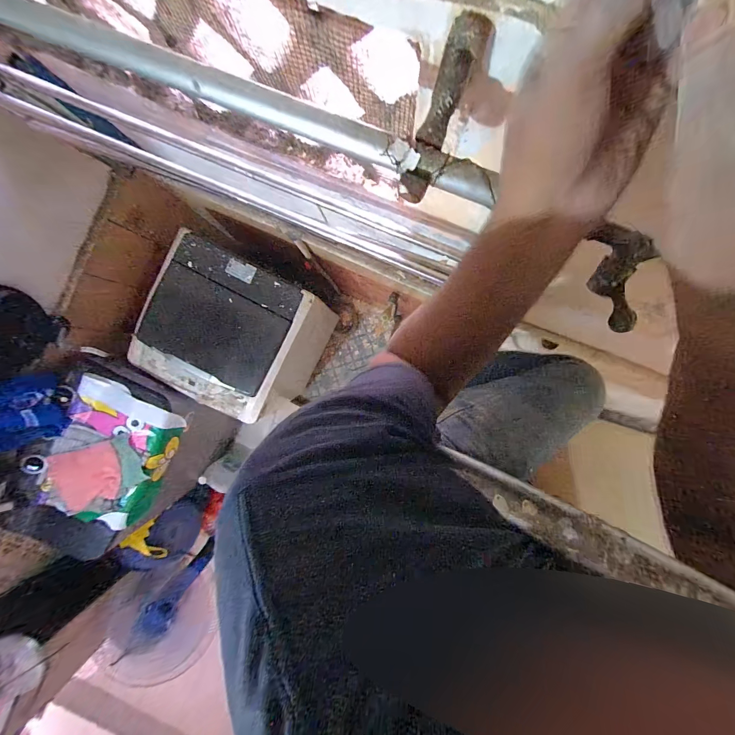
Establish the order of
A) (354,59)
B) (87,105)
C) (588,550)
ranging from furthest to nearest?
(87,105) → (354,59) → (588,550)

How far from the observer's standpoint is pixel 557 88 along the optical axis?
15.2 centimetres

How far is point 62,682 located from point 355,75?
2601 mm

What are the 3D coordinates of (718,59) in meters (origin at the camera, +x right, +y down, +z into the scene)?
(0.136, -0.119, 0.122)

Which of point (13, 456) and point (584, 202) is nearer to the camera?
point (584, 202)

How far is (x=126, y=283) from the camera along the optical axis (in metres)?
1.25

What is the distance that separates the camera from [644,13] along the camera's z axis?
13.6cm

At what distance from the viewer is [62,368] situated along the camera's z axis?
1113mm

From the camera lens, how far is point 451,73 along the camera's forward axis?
24.4 centimetres

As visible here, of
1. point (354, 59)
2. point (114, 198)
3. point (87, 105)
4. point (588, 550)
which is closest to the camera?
point (588, 550)

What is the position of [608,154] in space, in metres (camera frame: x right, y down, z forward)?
(0.131, -0.116, 0.171)

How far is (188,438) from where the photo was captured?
4.545 ft

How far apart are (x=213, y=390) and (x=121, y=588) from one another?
122.9 cm

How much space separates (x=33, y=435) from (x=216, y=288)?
848 millimetres

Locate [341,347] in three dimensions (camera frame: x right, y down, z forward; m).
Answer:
(-0.174, -0.136, 2.100)

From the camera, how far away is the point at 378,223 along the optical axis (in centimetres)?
57.1

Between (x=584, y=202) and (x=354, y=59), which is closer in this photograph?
(x=584, y=202)

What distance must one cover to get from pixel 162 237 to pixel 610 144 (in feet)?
5.11

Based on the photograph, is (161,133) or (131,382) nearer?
(161,133)

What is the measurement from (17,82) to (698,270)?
1.09 metres

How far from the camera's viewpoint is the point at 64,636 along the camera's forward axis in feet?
4.79

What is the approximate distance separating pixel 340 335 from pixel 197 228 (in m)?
1.00

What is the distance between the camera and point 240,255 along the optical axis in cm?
124.2
